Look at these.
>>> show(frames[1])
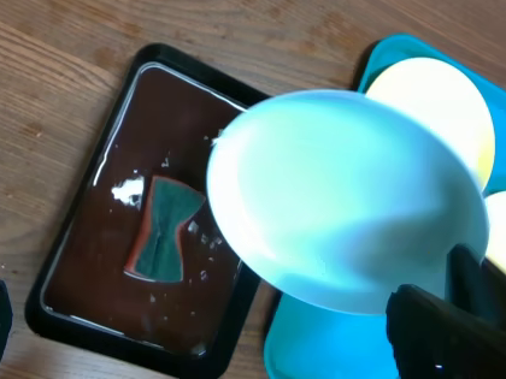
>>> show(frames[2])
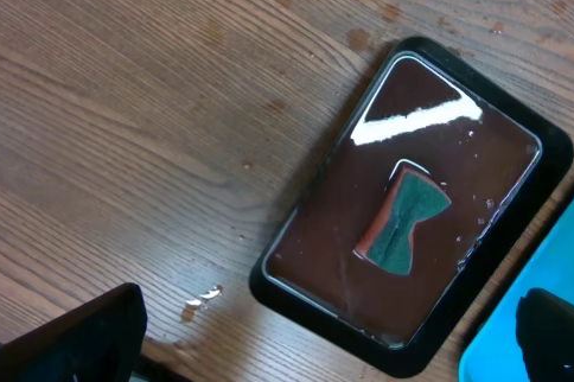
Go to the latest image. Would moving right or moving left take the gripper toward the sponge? Right.
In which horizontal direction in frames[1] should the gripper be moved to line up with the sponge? Left.
